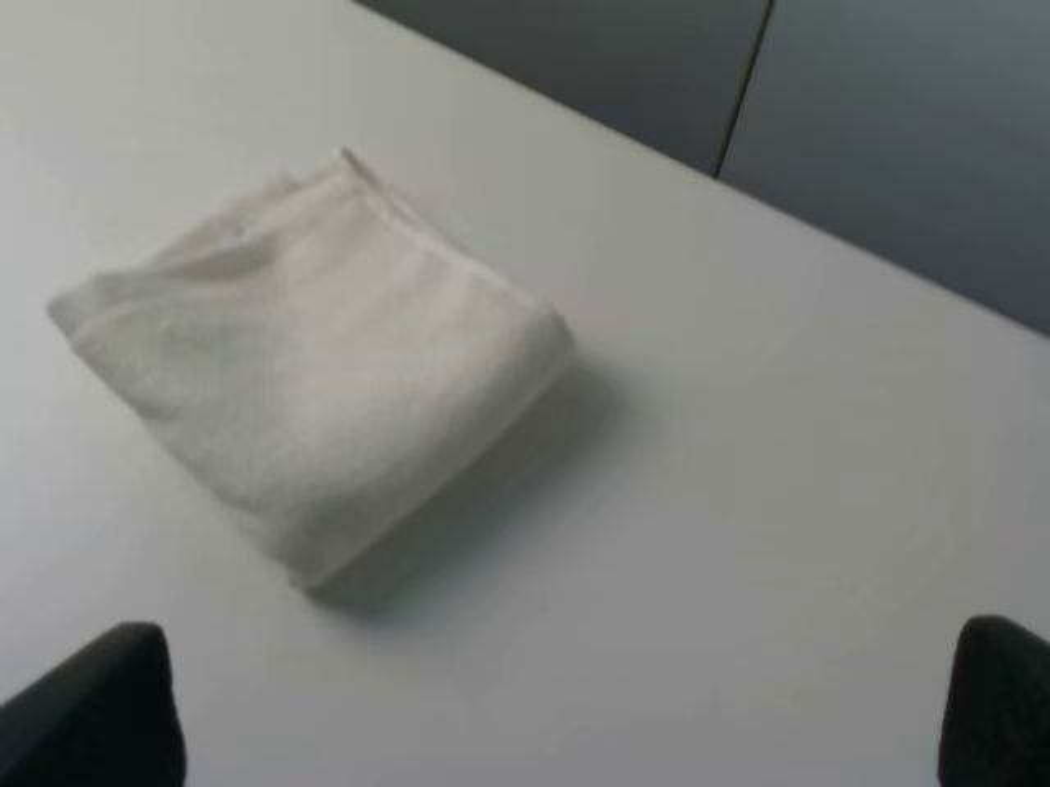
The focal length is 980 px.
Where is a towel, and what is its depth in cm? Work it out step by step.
Pixel: (310, 371)
Edges: (177, 460), (430, 226)
Span in the image = √((430 - 177)² + (460 - 226)²) = 345 px
Physical span ≈ 16.1 cm
Distance = focal length · physical span / span in the image = 980 · 16.1 / 345 = 45.7 cm
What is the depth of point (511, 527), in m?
0.450
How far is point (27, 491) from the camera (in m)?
0.453
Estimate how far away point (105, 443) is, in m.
0.463
